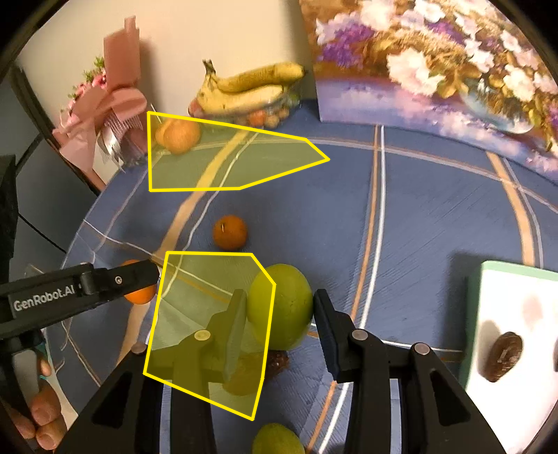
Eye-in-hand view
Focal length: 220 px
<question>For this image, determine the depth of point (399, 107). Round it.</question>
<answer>23 cm.</answer>
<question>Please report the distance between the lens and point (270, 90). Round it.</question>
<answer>28 cm.</answer>
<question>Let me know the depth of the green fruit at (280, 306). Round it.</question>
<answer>10 cm.</answer>
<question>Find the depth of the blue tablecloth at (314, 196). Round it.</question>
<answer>22 cm.</answer>
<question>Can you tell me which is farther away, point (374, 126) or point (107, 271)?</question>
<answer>Point (374, 126).</answer>
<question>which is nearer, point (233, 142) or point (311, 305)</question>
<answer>Point (311, 305).</answer>
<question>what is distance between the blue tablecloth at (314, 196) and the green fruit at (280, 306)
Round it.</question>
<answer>15 cm.</answer>
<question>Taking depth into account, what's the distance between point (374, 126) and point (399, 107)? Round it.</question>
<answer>5 cm.</answer>
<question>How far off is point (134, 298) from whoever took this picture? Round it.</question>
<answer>13 cm.</answer>
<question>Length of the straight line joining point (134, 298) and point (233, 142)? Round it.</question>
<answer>29 cm.</answer>
